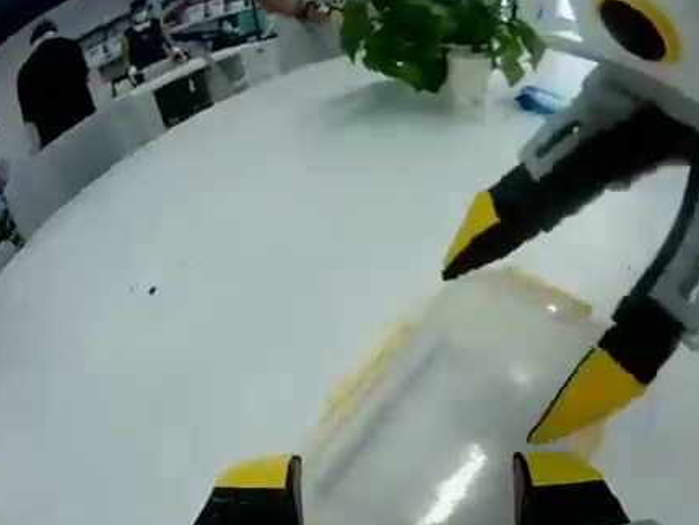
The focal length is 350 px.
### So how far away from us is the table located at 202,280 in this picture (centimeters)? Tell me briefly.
About 32.5 cm.

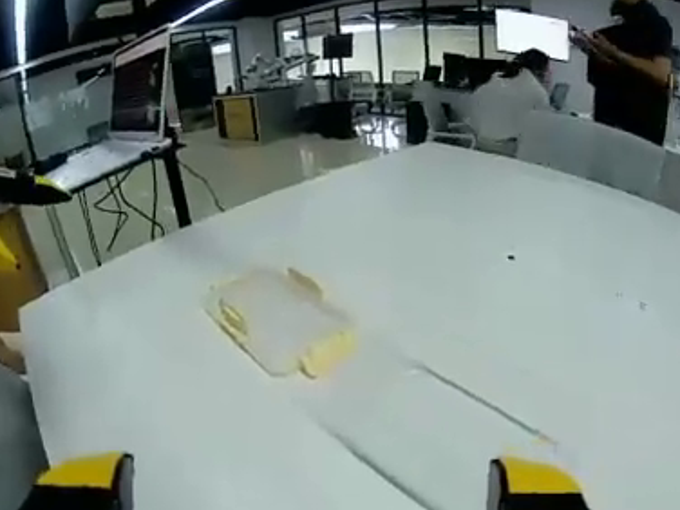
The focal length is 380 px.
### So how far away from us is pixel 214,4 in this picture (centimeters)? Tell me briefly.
About 488.1 cm.

